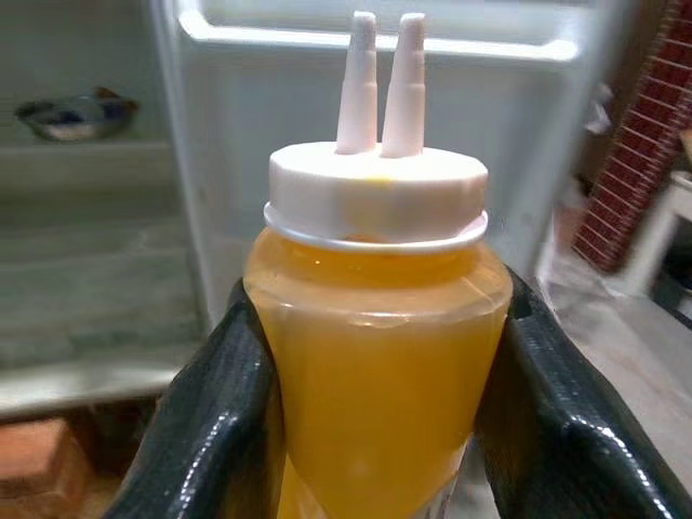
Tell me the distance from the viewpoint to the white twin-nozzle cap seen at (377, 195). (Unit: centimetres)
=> 5.8 cm
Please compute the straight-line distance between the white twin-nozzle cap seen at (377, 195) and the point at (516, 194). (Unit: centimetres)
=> 45.7 cm
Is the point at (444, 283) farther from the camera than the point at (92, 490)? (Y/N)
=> N
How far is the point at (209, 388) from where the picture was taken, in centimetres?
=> 5.7 cm
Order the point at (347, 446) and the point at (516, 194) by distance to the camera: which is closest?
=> The point at (347, 446)
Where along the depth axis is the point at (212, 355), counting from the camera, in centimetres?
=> 6.1 cm
